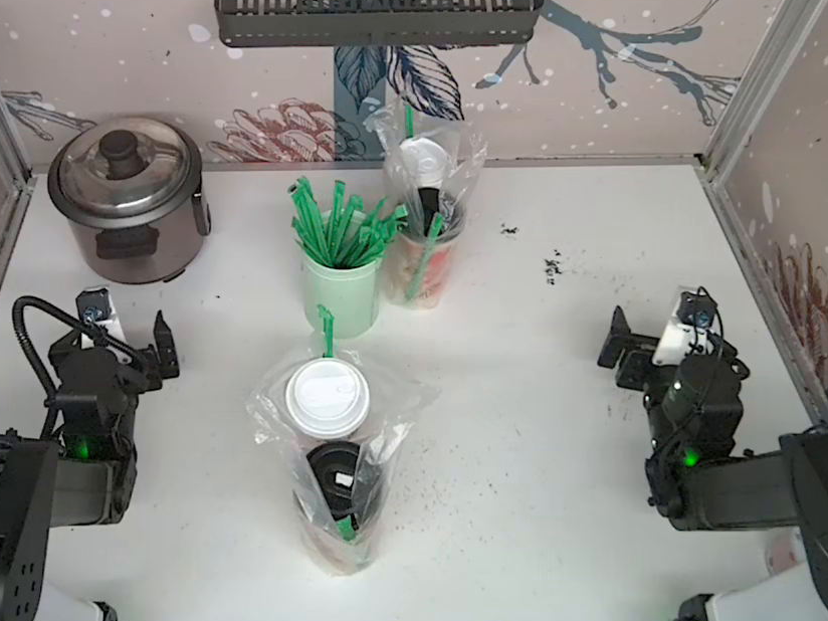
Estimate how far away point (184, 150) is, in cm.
101.7
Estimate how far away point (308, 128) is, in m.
1.230
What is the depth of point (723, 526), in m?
0.653
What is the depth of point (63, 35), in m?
1.094
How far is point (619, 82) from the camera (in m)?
1.156
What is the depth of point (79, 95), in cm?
117.7
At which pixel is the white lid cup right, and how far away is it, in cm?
(428, 158), 99.6 cm
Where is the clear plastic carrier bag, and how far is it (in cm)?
(432, 161), 99.2 cm
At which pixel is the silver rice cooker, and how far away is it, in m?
(134, 201), 0.938 m
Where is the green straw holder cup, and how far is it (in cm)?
(351, 293), 96.4 cm
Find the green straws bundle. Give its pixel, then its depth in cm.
(346, 234), 98.0 cm
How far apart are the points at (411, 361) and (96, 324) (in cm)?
43.3
